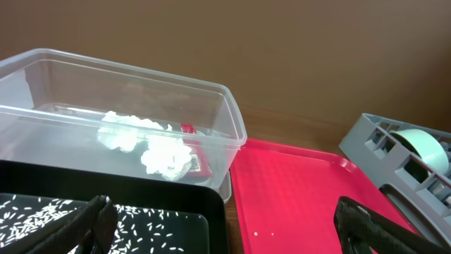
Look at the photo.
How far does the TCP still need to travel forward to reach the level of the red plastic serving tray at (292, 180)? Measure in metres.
0.259
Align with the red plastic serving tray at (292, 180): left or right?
right
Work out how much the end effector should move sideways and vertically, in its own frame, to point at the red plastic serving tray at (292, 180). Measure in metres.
right 0.120, down 0.195
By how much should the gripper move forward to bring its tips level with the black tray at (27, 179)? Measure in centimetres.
12.6
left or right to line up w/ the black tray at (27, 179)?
left
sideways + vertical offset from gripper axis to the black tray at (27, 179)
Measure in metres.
left 0.218, down 0.088
